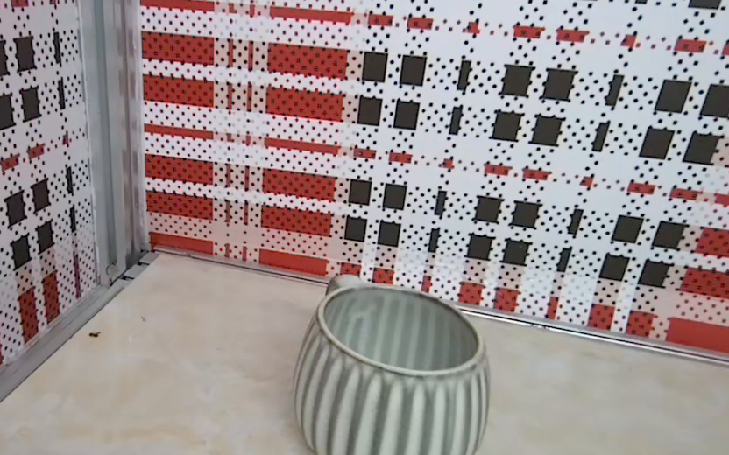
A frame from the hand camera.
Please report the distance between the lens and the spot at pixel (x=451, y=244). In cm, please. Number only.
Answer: 54.9
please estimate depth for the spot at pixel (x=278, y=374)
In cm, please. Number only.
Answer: 38.3
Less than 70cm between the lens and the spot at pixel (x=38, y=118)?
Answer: Yes
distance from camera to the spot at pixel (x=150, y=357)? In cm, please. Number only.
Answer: 38.0
